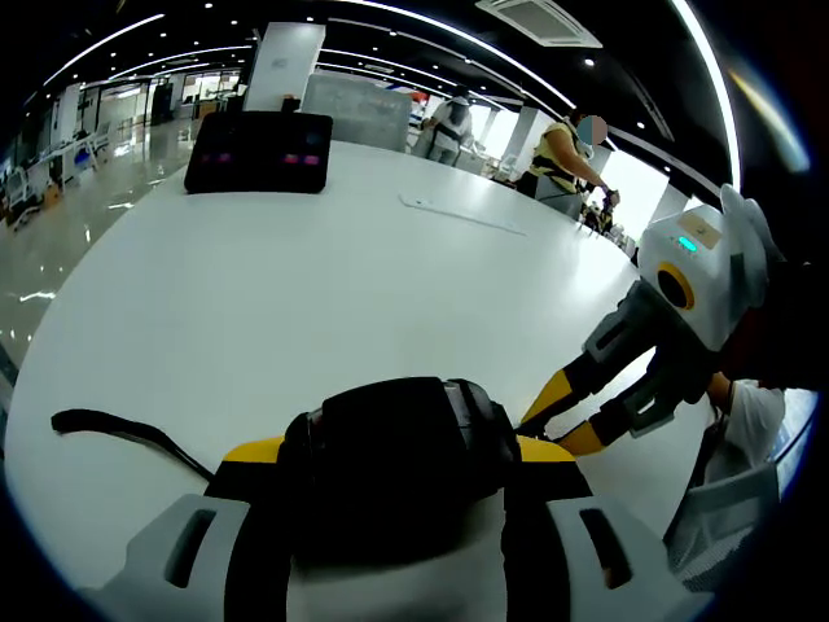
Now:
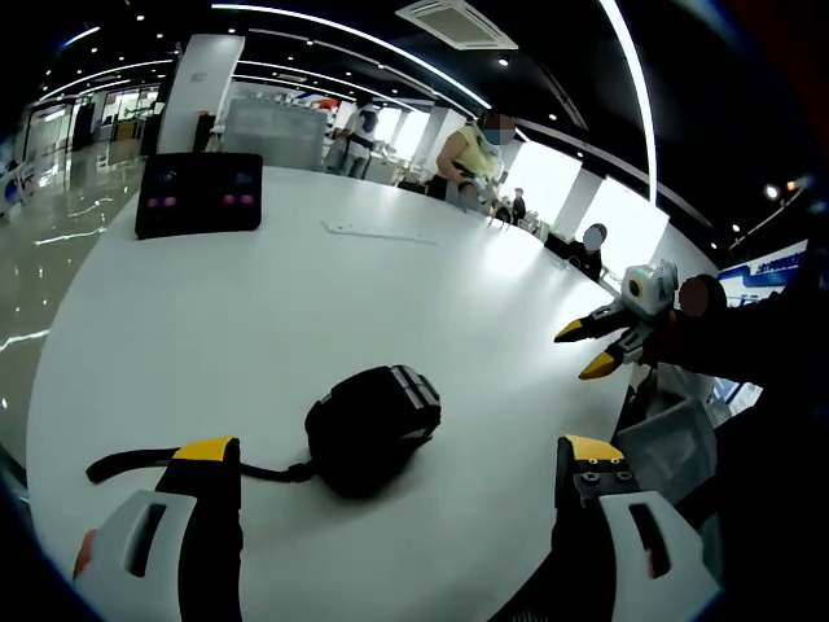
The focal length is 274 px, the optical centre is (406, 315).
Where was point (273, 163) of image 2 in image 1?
[354, 141]
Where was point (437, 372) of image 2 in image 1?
[512, 387]
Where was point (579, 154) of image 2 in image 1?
[666, 169]
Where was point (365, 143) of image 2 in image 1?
[454, 135]
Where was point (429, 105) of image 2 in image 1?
[518, 105]
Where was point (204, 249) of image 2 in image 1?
[254, 207]
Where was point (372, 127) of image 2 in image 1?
[460, 121]
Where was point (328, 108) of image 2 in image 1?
[417, 101]
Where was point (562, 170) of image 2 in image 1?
[650, 184]
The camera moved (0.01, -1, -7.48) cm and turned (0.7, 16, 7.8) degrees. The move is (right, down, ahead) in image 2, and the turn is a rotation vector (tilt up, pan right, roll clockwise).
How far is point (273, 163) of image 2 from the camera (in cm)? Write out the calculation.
In image 1: (354, 141)
Lens distortion: too large to triangulate
Depth ≈ 87.3 cm
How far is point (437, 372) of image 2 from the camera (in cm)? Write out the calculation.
In image 1: (512, 387)
Lens distortion: too large to triangulate
Depth ≈ 30.2 cm
